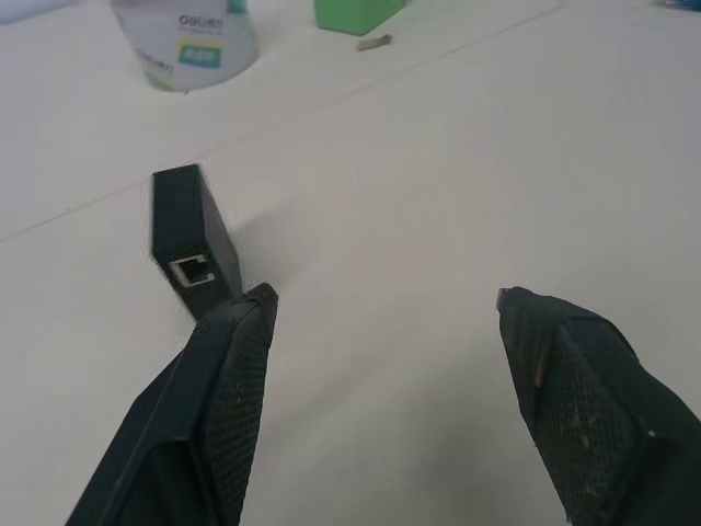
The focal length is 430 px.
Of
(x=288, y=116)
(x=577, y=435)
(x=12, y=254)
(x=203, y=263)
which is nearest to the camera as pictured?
(x=577, y=435)

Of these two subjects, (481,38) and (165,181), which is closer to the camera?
(165,181)

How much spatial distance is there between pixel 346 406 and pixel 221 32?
1.005 feet

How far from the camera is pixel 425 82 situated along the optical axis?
0.951ft

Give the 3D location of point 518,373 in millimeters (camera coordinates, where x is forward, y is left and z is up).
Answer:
(89, -35, -22)

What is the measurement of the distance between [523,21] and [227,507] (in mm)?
377

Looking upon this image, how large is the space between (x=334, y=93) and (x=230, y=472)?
0.896 ft

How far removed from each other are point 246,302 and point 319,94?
24.4 cm

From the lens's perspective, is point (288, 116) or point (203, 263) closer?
point (203, 263)

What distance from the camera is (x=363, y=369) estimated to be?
0.13 m

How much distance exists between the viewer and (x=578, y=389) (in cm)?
6.7

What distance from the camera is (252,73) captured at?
329 mm

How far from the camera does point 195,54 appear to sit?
0.31 metres

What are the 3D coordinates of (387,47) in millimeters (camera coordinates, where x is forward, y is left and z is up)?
(331, -28, 167)

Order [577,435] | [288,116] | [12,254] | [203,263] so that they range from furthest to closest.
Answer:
1. [288,116]
2. [12,254]
3. [203,263]
4. [577,435]

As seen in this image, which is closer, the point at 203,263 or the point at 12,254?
the point at 203,263

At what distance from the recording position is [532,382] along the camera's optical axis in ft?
0.27

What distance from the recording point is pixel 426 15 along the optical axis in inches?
14.13

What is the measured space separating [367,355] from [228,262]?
7.3cm

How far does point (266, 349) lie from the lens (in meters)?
0.09

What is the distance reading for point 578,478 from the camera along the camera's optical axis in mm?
67

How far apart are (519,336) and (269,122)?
0.24 meters

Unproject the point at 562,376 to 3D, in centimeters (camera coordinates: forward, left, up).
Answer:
(7.1, -3.5, -1.9)
